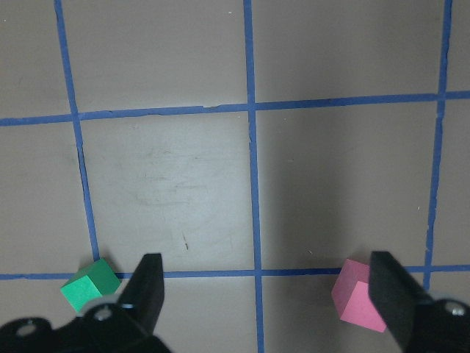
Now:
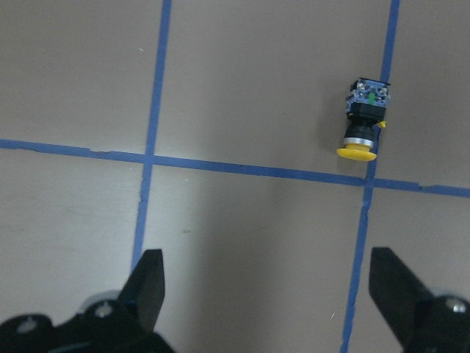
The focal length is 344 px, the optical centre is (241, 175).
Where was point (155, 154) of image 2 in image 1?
[256, 101]
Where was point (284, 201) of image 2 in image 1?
[368, 123]
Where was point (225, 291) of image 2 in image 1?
[327, 202]
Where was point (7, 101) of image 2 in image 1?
[130, 78]
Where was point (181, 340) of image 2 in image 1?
[297, 244]
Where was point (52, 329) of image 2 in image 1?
on the gripper
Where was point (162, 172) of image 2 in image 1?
[264, 116]
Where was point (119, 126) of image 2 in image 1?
[223, 83]
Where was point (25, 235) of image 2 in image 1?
[165, 182]
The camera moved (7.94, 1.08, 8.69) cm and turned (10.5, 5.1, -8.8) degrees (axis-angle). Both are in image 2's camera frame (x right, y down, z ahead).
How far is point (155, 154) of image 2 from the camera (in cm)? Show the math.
In image 1: (256, 101)
Lens distortion: small
With the camera's turn undone = (256, 101) rotated by (-10.5, -5.1, 8.8) degrees = (232, 166)
Shift in x = 232 - 155 = 77 px
Pixels from centre = 232 - 241 = -9 px
Depth = (focal length * move right - pixels from centre * move ahead) / shift = (344 * 7.94 - (-9) * 8.69) / 77 = (2731.36 - (-78.21)) / 77 = 2809.57 / 77 = 36.5 cm
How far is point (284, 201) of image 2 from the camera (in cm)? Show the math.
In image 1: (368, 123)
Lens distortion: small
With the camera's turn undone = (368, 123) rotated by (-10.5, -5.1, 8.8) degrees = (335, 204)
Shift in x = 335 - 284 = 51 px
Pixels from centre = 335 - 241 = 94 px
Depth = (focal length * move right - pixels from centre * move ahead) / shift = (344 * 7.94 - 94 * 8.69) / 51 = (2731.36 - 816.86) / 51 = 1914.5 / 51 = 37.5 cm
